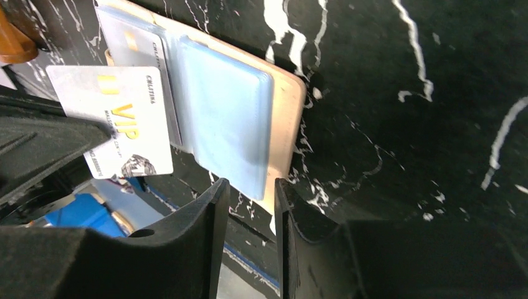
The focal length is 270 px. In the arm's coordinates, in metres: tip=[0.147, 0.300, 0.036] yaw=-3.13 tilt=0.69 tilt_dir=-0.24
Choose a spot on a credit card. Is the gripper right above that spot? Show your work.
Credit card: at (134, 43)
Where the gripper would land: (266, 169)
Error right in the picture ≈ -0.096 m
Error up in the picture ≈ 0.053 m
Picture right, in the arm's axes = (cos(yaw), sin(yaw)) = (cos(-3.13), sin(-3.13)) = (-1.000, -0.012)
Picture up, in the arm's axes = (-sin(yaw), cos(yaw)) = (0.012, -1.000)
Move = error right × picture right + error up × picture up = -0.096 × (-1.000, -0.012) + 0.053 × (0.012, -1.000) = (0.097, -0.052) m
New position = tip + move = (0.147, 0.300) + (0.097, -0.052) = (0.244, 0.248) m
Length of the move = √(0.097² + (-0.052)²) = 0.110 m
Lined up (within 0.02 m)? 0.110 ≥ 0.02, so no
